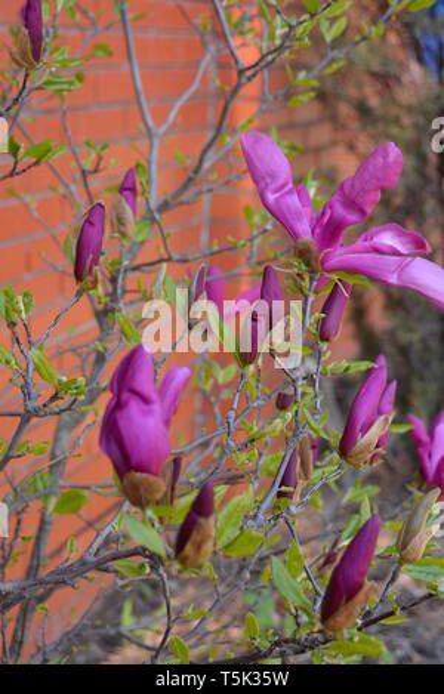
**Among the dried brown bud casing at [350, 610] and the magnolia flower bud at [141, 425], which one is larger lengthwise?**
The magnolia flower bud.

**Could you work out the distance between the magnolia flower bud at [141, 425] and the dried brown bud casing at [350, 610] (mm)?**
Approximately 133 mm.

